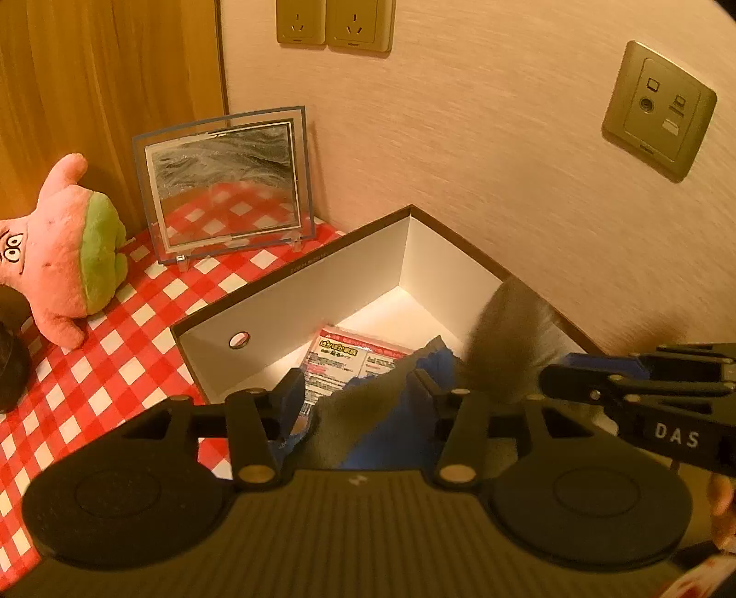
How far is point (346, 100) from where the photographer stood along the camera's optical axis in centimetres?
34.8

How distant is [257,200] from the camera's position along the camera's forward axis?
404 mm

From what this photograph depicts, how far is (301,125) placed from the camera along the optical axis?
0.371 metres

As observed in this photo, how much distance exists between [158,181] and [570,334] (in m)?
0.461

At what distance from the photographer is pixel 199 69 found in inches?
15.63

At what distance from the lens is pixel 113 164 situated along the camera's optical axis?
370 millimetres

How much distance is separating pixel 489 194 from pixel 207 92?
0.441 m

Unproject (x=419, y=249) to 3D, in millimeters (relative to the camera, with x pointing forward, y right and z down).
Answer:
(341, 63, -43)

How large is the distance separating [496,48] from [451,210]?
18.0cm

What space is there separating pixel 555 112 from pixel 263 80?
0.377m

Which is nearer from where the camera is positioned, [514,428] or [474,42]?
[514,428]

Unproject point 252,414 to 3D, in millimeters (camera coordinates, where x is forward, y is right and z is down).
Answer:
(85, -28, 33)

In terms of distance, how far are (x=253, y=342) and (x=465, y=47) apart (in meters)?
0.322

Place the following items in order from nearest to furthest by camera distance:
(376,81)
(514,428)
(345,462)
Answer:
(514,428) → (345,462) → (376,81)

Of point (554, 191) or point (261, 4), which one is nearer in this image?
point (554, 191)

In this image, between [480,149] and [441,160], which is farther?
[441,160]

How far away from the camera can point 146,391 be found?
11.75 inches

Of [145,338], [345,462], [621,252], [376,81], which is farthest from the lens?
[145,338]

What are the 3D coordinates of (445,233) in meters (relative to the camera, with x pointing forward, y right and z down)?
(0.304, 0.080, -0.054)

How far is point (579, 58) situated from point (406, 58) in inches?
6.42

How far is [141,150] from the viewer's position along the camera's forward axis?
328 millimetres

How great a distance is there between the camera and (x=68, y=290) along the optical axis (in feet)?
0.935

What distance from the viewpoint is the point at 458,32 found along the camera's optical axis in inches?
8.89
